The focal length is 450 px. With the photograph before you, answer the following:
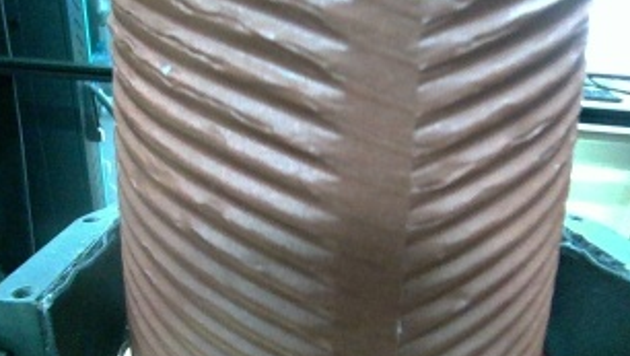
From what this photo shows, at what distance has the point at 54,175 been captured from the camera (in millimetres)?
1307

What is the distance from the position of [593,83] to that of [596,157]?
0.328 m

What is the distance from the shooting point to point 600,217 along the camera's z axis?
149.2 cm

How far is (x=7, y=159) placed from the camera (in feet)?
3.923

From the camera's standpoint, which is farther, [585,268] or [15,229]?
[15,229]

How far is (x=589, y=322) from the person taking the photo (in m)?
0.077

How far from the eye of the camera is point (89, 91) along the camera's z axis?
135.5cm

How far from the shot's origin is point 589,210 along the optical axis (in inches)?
58.61

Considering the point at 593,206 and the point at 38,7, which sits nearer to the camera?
the point at 38,7

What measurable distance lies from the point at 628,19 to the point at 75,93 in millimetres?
1767

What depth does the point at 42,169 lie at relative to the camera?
126.8 centimetres

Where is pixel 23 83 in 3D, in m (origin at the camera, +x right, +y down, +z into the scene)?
(-0.771, -0.251, 1.145)

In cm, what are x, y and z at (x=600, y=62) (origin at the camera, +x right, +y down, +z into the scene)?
(96.5, -38.9, 159.3)

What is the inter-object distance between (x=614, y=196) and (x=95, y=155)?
5.457ft

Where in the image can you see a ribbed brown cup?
[348,192]

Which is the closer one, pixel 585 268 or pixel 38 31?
pixel 585 268

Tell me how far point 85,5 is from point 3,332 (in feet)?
4.906

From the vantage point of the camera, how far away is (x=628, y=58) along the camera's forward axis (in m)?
1.576
